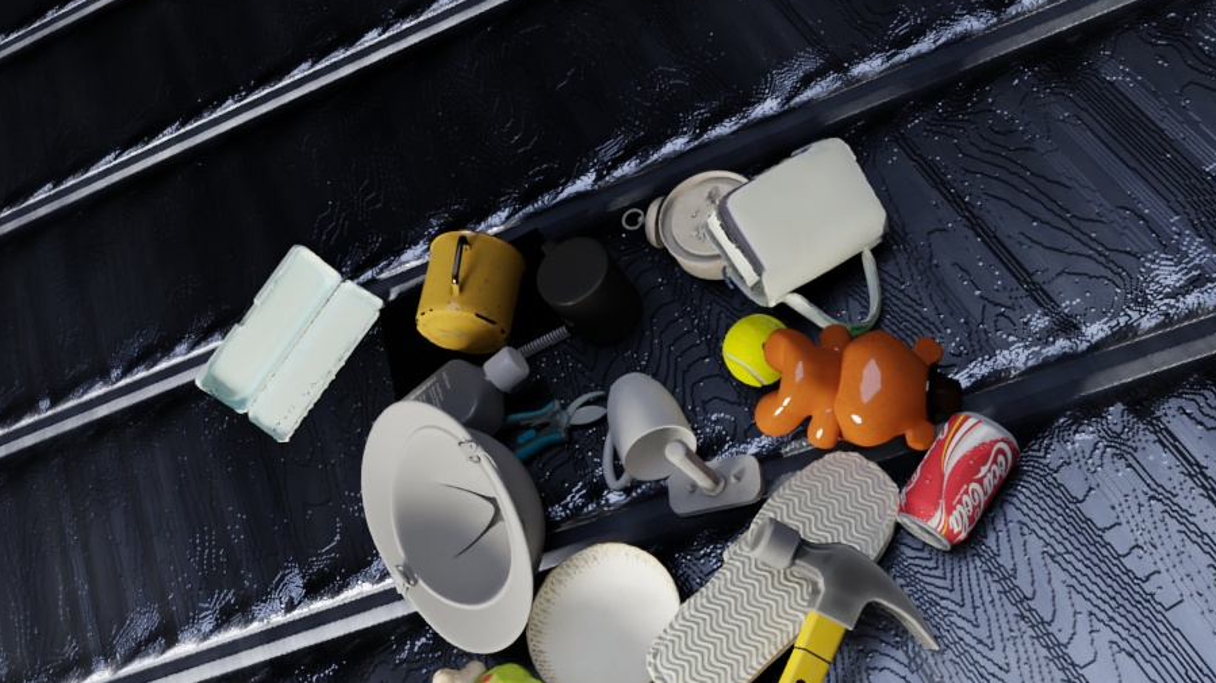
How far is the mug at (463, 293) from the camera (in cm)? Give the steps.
Edge pixels: (483, 232), (457, 352)
True span ≈ 12.4 cm
Span in pixels = √((483 − 457)² + (352 − 232)²) = 123 px
Focal length ≈ 1240 px
Distance from the camera = focal length × true span ÷ span in pixels = 1240 × 12.4 ÷ 123 = 125.0 cm
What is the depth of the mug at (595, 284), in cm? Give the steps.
Edge pixels: (549, 242), (622, 339)
True span ≈ 12.2 cm
Span in pixels = √((622 − 549)² + (339 − 242)²) = 121 px
Distance from the camera = focal length × true span ÷ span in pixels = 1240 × 12.2 ÷ 121 = 125.0 cm
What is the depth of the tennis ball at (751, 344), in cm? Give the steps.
Edge pixels: (755, 313), (755, 388)
True span ≈ 7.0 cm
Span in pixels = 388 − 313 = 75 px
Distance from the camera = focal length × true span ÷ span in pixels = 1240 × 7.0 ÷ 75 = 115.7 cm
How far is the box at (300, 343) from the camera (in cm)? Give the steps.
Edge pixels: (341, 275), (237, 413)
True span ≈ 19.5 cm
Span in pixels = √((341 − 237)² + (413 − 275)²) = 173 px
Distance from the camera = focal length × true span ÷ span in pixels = 1240 × 19.5 ÷ 173 = 139.8 cm
